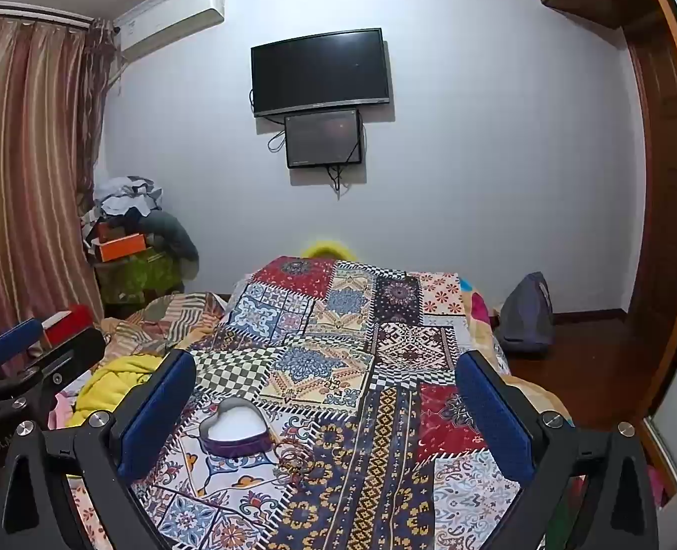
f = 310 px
For this image, determine the depth of pixel <202, 236>.
a) 183 cm b) 394 cm c) 845 cm d) 85 cm
a) 183 cm
For this image, determine the depth of pixel <280, 266>.
a) 102 cm b) 69 cm
a) 102 cm
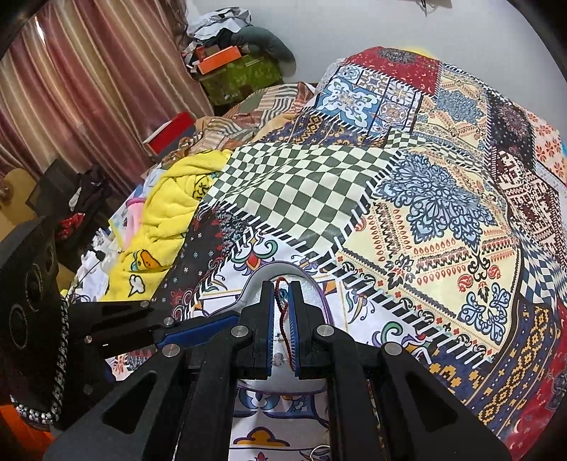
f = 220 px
For this image, determine the depth of pixel <261, 95>.
a) 43 cm b) 10 cm c) 20 cm d) 90 cm
d) 90 cm
For this image, determine the depth of pixel <276, 255>.
a) 9 cm b) 20 cm c) 4 cm
b) 20 cm
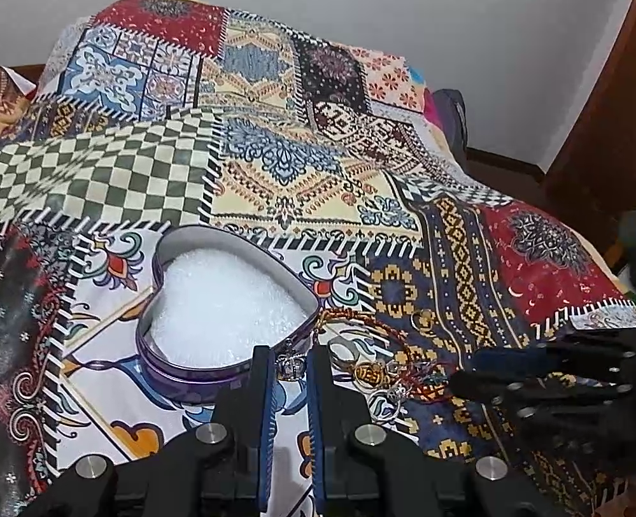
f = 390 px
For this image, determine the depth of pixel <387, 41>.
a) 142 cm b) 97 cm
a) 142 cm
For this image, determine the depth of pixel <339, 240>.
a) 29 cm b) 21 cm
a) 29 cm
